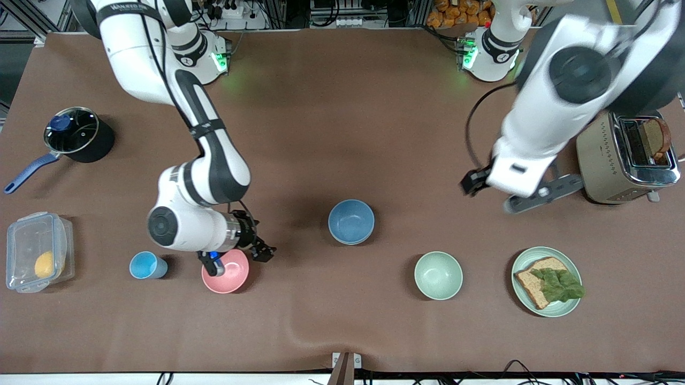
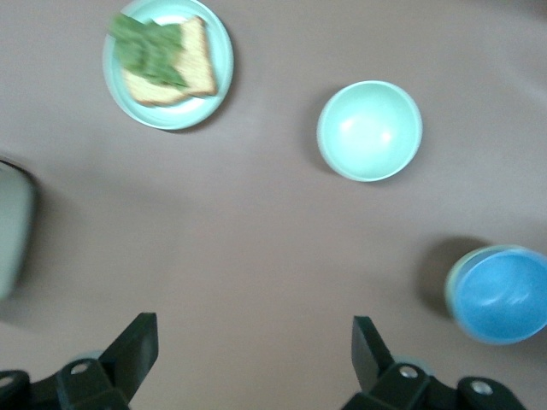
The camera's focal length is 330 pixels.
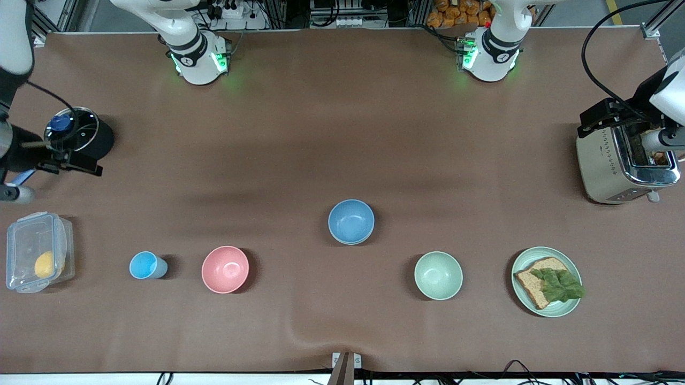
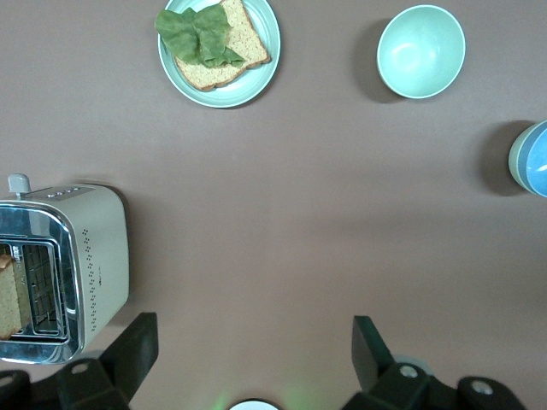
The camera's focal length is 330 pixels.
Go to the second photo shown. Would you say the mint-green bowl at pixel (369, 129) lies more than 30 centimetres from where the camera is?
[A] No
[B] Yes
[B] Yes
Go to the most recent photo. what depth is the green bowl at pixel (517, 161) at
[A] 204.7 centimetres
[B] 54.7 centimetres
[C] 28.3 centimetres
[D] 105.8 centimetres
[B] 54.7 centimetres
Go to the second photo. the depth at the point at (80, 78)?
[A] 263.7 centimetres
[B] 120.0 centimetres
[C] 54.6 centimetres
[C] 54.6 centimetres
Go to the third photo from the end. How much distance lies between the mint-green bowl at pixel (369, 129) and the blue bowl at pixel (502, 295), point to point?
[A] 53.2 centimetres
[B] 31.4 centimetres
[B] 31.4 centimetres
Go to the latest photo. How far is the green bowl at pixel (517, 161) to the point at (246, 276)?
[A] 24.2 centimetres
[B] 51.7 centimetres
[B] 51.7 centimetres
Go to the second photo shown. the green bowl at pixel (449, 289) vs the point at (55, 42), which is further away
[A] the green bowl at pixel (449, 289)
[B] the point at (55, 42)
[B] the point at (55, 42)
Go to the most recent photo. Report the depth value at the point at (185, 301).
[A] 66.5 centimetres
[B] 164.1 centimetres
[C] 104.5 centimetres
[A] 66.5 centimetres
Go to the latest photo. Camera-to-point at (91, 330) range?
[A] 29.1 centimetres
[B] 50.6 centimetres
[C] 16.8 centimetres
[B] 50.6 centimetres
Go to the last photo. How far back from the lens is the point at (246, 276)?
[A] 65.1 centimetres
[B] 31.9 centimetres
[A] 65.1 centimetres
